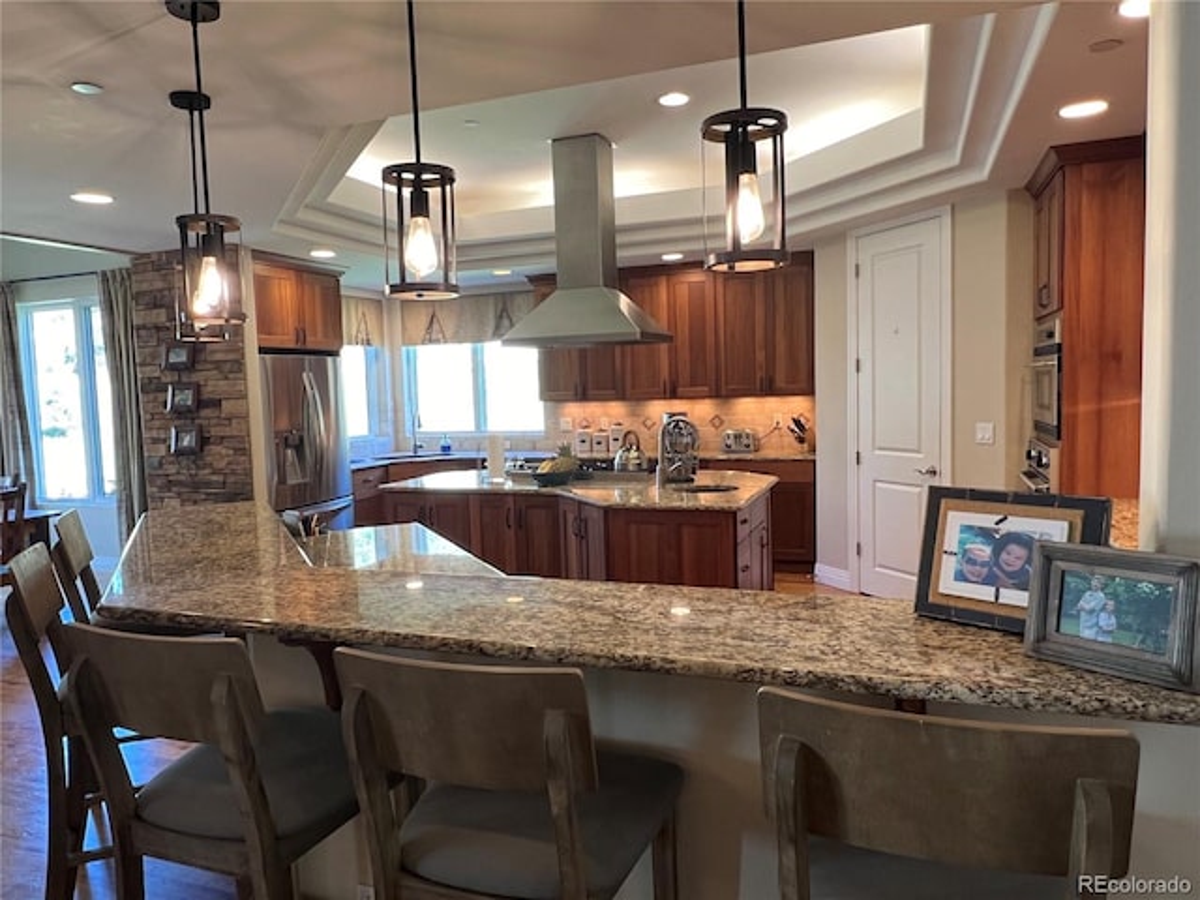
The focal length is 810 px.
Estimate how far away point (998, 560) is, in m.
1.41
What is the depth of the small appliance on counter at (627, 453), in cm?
566.4
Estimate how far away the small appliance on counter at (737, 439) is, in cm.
689.1
